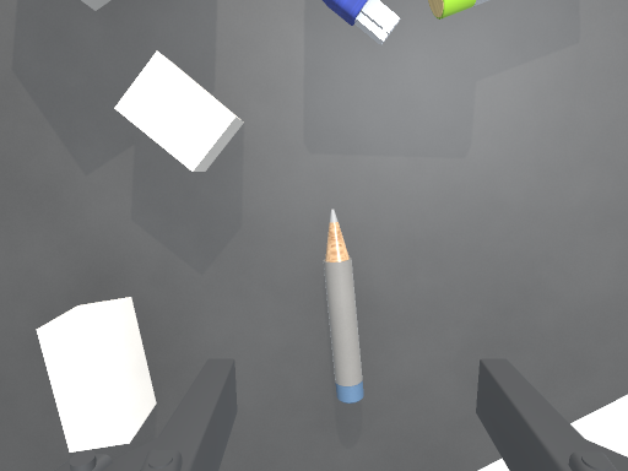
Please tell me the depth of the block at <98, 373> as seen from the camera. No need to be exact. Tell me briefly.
Looks like 18 centimetres.
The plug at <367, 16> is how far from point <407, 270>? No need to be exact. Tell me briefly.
Best guess: 11 centimetres.
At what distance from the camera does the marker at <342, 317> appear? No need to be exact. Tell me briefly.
That's 20 centimetres.
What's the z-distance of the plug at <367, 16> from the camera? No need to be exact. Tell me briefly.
That's 18 centimetres.
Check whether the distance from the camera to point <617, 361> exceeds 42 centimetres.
No.
